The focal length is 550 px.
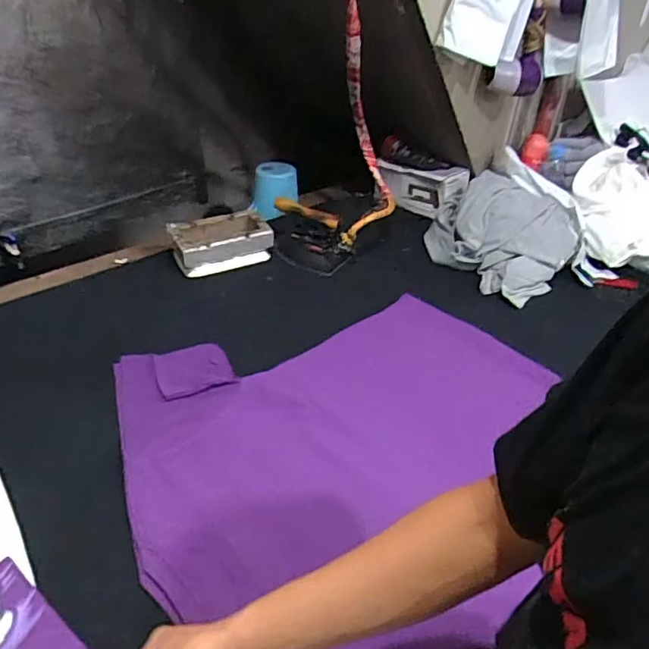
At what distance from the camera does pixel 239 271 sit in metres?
1.27

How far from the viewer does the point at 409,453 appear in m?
0.84

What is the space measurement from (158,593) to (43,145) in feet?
3.78

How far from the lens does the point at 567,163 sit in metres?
1.38

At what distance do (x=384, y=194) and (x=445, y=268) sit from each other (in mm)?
273

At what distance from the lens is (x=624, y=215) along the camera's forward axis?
1.23m

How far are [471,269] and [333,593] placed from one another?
902 millimetres

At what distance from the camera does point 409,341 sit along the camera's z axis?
1035mm

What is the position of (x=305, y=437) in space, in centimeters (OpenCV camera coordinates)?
(-3.0, 17.7, 86.7)

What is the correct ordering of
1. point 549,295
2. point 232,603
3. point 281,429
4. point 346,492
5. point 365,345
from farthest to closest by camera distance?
point 549,295 > point 365,345 > point 281,429 > point 346,492 > point 232,603

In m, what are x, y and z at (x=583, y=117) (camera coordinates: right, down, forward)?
(0.692, -0.554, 1.473)

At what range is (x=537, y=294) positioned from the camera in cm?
120.3

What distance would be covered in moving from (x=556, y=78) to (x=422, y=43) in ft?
1.24

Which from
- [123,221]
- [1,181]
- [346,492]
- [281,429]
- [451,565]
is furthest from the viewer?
[123,221]

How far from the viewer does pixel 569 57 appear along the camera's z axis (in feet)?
4.11

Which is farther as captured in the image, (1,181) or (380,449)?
(1,181)

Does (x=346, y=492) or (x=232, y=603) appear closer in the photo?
(x=232, y=603)

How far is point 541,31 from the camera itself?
1181 millimetres

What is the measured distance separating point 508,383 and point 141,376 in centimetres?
63.5

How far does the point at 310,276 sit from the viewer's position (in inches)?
49.53

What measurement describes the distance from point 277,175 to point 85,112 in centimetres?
51.5

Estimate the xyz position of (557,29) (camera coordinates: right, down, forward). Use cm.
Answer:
(51.0, -64.5, 120.5)

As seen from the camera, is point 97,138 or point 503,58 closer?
point 503,58
